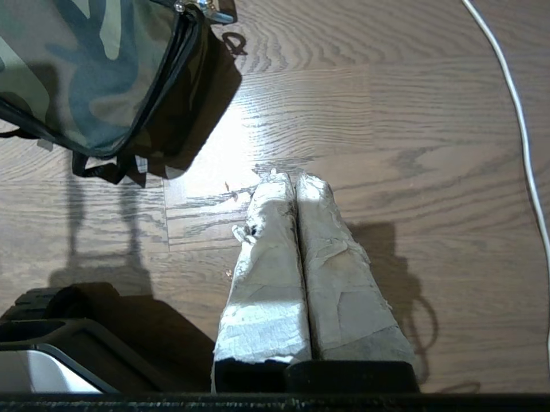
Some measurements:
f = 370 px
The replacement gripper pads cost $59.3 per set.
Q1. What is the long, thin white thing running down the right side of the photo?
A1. A white cable or cord

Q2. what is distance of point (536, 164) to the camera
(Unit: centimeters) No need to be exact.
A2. 56

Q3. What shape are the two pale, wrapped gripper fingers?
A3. Long and tapered

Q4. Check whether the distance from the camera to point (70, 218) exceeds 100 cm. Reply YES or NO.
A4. NO

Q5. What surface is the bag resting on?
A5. A wood-grain floor

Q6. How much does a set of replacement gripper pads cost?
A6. $59.3

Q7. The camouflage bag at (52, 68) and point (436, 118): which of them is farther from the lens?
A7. point (436, 118)

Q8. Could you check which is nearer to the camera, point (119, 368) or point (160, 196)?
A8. point (119, 368)

